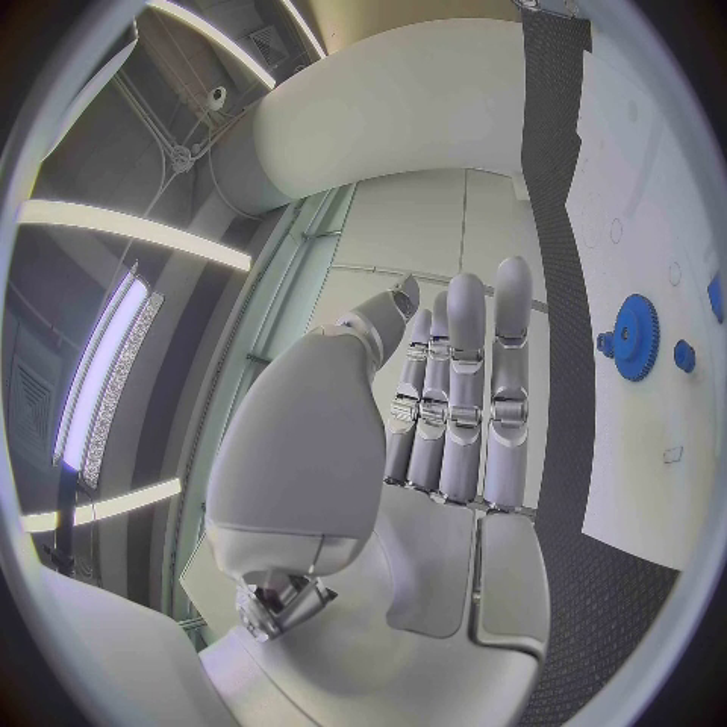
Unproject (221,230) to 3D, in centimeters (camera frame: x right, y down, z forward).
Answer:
(-137.0, -102.9, 151.2)

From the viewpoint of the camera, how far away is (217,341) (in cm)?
142.5

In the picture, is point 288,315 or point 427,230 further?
point 288,315

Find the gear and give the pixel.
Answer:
(633, 326)

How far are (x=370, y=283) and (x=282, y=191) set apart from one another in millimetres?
1080

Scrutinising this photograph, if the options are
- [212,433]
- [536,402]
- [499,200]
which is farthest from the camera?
[212,433]

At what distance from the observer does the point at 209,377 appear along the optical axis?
4.627ft

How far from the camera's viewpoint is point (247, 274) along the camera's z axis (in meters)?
1.57

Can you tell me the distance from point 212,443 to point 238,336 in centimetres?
79.8

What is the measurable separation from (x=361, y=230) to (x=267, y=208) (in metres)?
1.02

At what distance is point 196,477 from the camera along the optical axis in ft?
4.38

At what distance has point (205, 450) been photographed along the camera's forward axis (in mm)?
1412

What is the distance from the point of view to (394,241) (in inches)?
49.04

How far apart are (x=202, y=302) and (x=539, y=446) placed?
248.4cm

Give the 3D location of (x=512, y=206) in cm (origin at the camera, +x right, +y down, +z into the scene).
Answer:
(100.3, -87.9, 104.4)

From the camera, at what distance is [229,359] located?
155.2 cm

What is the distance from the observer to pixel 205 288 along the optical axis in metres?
1.43

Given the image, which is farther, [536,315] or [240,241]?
[240,241]
